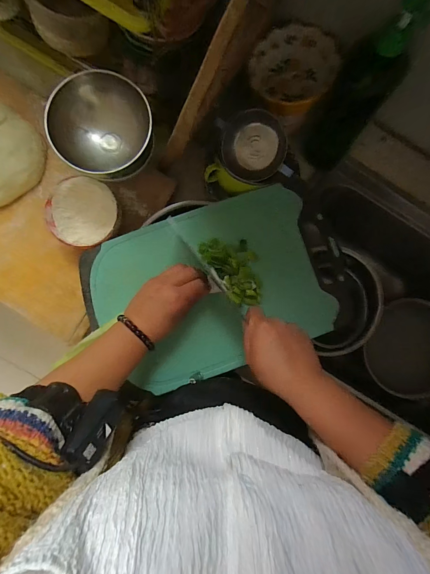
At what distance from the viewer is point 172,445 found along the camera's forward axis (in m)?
0.291

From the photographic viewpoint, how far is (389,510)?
0.228 meters

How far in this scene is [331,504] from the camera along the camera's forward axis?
209 mm

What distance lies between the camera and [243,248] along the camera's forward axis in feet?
1.572

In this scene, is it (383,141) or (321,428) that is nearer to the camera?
(321,428)

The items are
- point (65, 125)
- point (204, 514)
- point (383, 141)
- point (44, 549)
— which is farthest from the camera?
point (383, 141)

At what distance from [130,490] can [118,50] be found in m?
0.612

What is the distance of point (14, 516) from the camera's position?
224 millimetres

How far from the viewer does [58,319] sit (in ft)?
1.740

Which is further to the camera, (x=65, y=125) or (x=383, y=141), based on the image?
(x=383, y=141)

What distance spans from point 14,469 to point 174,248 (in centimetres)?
34.3

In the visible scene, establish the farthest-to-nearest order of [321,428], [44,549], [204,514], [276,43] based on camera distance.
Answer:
[276,43], [321,428], [204,514], [44,549]

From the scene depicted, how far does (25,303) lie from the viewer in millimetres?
515

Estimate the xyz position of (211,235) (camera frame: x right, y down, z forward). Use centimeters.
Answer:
(-0.6, -8.8, 48.8)

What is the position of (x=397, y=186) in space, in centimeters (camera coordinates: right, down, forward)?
(38.8, -21.4, 60.2)

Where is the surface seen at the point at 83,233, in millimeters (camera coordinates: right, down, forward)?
(-230, -93, 496)

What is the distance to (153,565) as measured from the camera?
15.9 centimetres

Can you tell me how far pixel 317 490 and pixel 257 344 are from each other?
168mm

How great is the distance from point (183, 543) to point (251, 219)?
17.08 inches

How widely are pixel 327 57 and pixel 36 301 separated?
2.148 feet

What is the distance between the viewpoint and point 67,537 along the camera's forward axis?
155 millimetres

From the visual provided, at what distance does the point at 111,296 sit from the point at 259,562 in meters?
0.389

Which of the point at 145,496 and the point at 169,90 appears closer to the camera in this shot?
the point at 145,496
